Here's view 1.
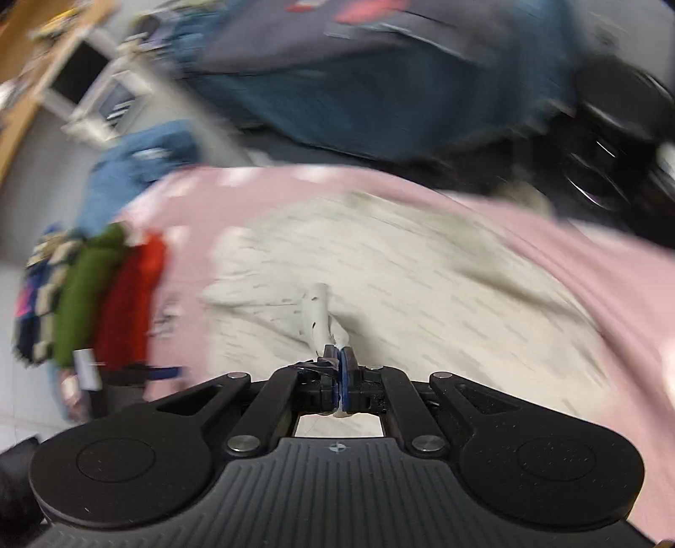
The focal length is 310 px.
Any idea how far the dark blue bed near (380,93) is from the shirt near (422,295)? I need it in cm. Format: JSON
{"result_cm": 59.4}
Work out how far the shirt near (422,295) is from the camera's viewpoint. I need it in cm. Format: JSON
{"result_cm": 28.3}
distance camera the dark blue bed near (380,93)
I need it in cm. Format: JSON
{"result_cm": 65.6}
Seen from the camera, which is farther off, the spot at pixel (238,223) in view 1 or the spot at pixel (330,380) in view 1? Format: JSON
{"result": "spot at pixel (238,223) in view 1"}
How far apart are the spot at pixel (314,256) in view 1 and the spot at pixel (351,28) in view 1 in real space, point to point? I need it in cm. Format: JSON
{"result_cm": 49.4}
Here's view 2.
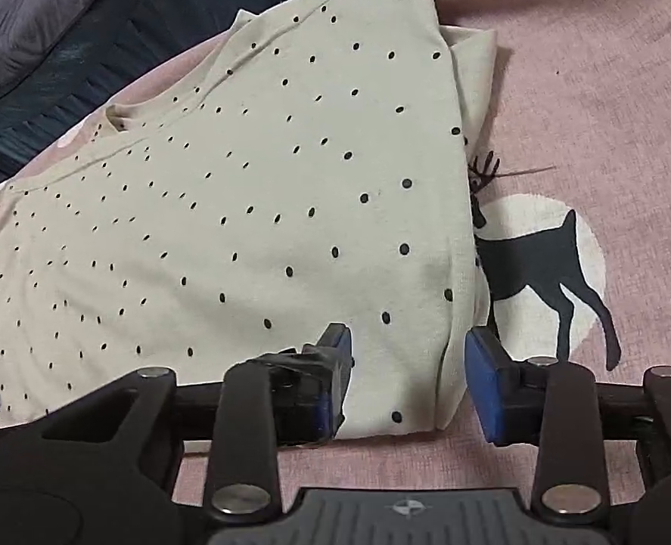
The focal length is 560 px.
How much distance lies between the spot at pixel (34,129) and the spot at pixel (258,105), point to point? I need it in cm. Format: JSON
{"result_cm": 115.2}
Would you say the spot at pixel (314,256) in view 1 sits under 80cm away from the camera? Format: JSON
{"result": true}
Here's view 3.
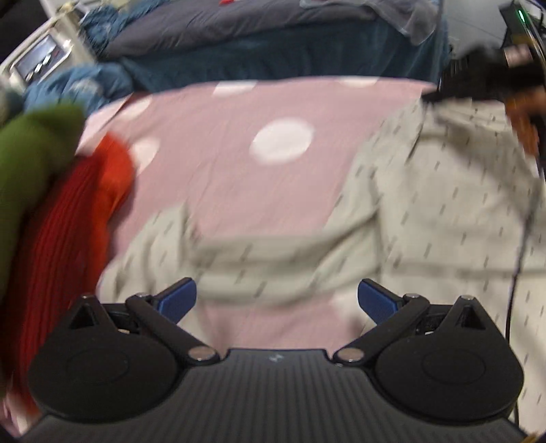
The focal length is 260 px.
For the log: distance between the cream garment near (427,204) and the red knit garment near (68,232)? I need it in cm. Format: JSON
{"result_cm": 30.9}
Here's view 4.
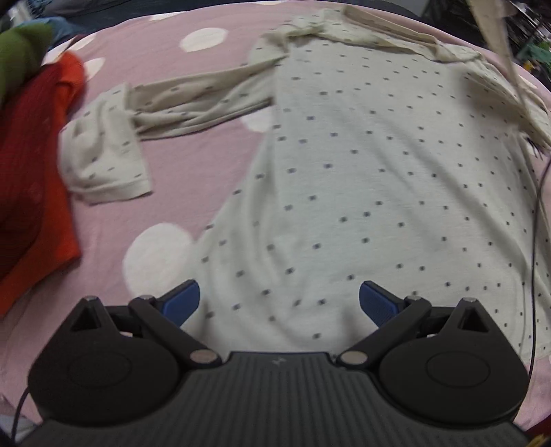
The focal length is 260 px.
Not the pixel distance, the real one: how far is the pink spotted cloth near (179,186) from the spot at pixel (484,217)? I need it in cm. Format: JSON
{"result_cm": 31.9}
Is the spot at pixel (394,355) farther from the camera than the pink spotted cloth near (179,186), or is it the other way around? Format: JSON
{"result": "pink spotted cloth near (179,186)"}
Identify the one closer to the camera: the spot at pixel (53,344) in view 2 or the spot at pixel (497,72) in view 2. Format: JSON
{"result": "spot at pixel (497,72) in view 2"}
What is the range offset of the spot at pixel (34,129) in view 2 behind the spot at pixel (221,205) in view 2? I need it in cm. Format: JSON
{"result_cm": 91.6}
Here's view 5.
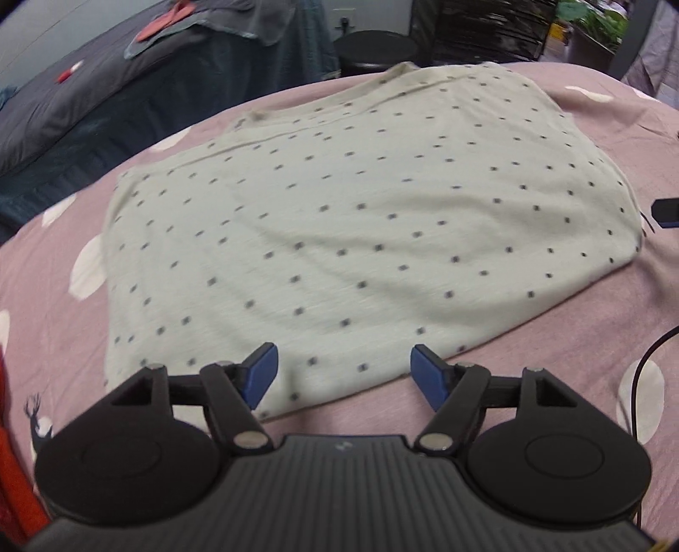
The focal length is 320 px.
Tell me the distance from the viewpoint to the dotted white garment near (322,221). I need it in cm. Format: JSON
{"result_cm": 21.9}
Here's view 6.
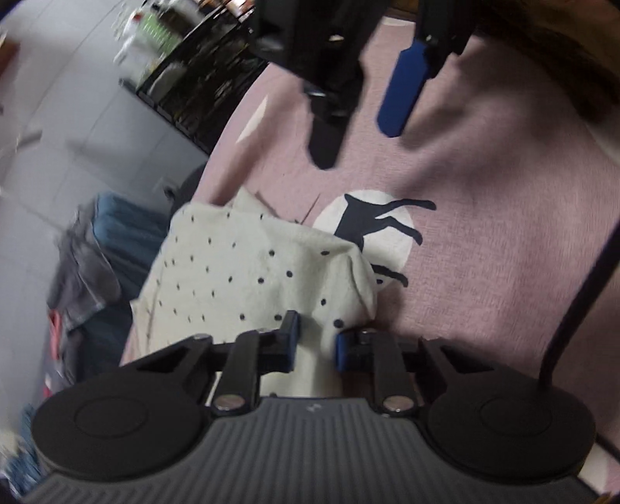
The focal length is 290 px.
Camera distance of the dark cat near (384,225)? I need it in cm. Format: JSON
{"result_cm": 13.8}
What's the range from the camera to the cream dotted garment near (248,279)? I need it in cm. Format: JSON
{"result_cm": 16.4}
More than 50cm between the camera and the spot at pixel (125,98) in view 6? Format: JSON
{"result": true}
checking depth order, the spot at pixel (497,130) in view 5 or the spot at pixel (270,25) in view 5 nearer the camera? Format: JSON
{"result": "spot at pixel (497,130) in view 5"}
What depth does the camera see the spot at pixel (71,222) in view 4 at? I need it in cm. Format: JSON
{"result_cm": 19.8}
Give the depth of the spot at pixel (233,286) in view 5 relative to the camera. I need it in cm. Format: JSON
{"result_cm": 19.8}
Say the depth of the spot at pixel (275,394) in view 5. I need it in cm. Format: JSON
{"result_cm": 17.3}
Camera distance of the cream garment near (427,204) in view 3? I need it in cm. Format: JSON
{"result_cm": 18.3}
